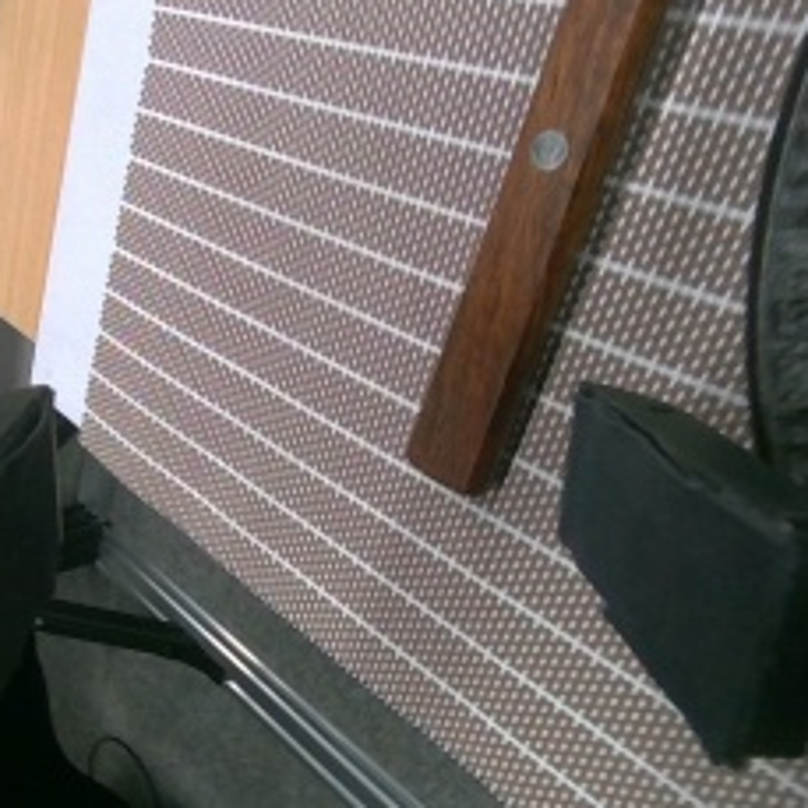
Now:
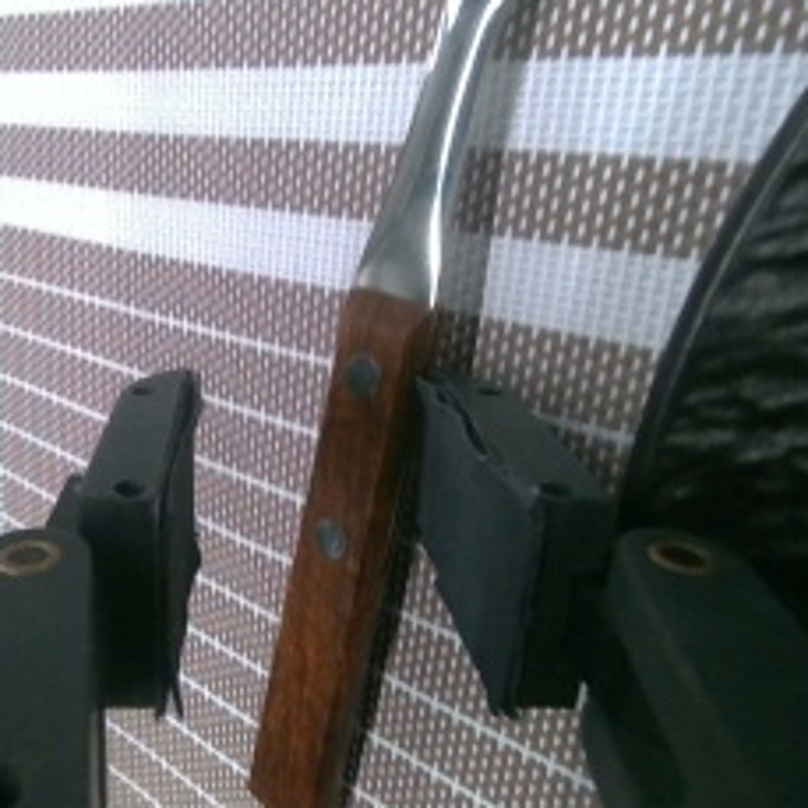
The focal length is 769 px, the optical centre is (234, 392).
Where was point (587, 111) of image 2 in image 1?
out of view
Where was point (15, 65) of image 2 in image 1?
out of view
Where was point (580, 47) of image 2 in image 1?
out of view
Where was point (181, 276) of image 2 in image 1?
out of view
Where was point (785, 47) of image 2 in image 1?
out of view
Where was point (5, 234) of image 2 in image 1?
out of view
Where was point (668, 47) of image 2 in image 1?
out of view
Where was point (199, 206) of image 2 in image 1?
out of view
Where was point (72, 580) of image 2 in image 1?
on the gripper
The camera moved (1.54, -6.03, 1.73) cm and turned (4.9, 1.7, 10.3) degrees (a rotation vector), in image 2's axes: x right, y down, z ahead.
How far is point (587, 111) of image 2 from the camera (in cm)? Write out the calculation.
Same point in image 1: out of view, so can't triangulate
Depth by eye: about 9.5 cm
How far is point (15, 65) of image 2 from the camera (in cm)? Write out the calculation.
Same point in image 1: out of view, so can't triangulate
Depth by eye: about 16.8 cm
